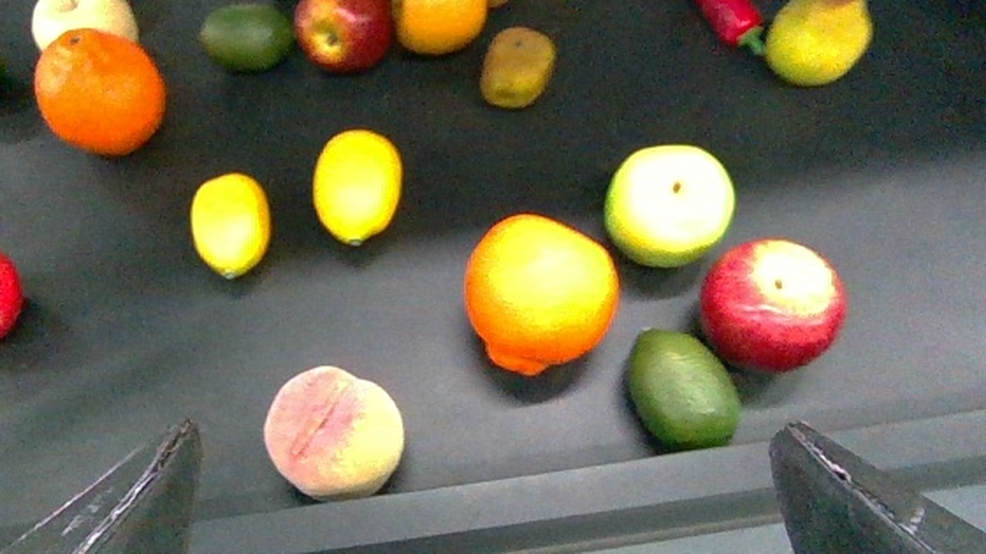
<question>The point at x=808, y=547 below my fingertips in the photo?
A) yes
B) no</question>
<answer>A) yes</answer>
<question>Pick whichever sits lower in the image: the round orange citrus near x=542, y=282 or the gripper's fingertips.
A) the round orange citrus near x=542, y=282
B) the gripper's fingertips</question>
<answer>B) the gripper's fingertips</answer>
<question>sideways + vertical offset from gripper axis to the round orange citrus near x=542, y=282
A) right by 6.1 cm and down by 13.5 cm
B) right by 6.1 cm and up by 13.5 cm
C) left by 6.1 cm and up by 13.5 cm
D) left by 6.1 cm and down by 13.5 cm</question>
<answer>A) right by 6.1 cm and down by 13.5 cm</answer>
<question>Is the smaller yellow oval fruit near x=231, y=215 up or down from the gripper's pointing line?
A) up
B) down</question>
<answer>B) down</answer>
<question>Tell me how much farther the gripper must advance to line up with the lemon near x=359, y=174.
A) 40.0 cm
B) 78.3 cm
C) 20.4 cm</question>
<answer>A) 40.0 cm</answer>
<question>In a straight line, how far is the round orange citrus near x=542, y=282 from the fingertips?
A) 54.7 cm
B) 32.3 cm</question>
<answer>B) 32.3 cm</answer>
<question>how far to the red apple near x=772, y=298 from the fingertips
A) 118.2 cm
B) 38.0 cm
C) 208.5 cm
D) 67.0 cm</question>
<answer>B) 38.0 cm</answer>
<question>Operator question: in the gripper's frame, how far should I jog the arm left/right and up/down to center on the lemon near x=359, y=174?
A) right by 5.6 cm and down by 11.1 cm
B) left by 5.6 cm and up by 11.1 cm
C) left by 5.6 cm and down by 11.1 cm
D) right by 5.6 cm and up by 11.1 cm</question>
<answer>C) left by 5.6 cm and down by 11.1 cm</answer>
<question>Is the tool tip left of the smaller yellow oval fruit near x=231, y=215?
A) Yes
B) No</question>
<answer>B) No</answer>
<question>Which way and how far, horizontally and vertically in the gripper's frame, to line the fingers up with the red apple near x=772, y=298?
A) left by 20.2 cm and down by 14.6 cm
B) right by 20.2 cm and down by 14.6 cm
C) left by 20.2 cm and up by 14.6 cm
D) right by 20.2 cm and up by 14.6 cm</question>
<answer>B) right by 20.2 cm and down by 14.6 cm</answer>
